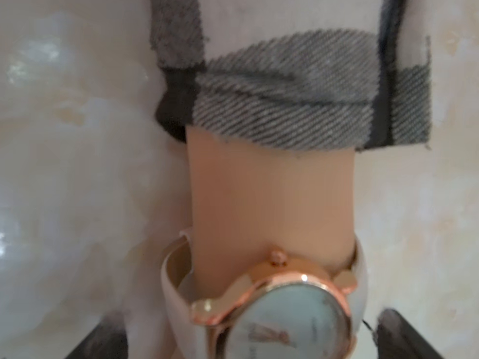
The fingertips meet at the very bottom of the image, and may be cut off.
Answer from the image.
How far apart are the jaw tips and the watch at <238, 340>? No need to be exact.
About 2 cm from the watch at <238, 340>.

